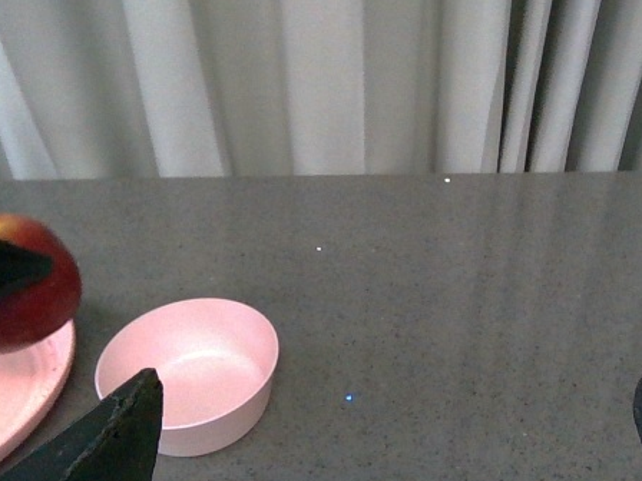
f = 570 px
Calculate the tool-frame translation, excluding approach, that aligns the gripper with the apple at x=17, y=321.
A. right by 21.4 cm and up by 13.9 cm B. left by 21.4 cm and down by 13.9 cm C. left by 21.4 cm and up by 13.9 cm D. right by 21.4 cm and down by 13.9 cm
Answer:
B
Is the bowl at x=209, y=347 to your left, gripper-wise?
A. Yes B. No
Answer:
A
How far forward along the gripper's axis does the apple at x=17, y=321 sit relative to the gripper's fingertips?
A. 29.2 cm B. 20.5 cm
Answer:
B
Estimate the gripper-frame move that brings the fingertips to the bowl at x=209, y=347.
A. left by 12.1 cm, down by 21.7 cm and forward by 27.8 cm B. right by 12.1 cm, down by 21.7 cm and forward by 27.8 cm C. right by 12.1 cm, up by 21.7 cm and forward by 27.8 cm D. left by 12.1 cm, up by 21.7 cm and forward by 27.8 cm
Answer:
A
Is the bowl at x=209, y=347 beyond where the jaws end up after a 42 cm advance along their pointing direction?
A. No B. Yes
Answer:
A
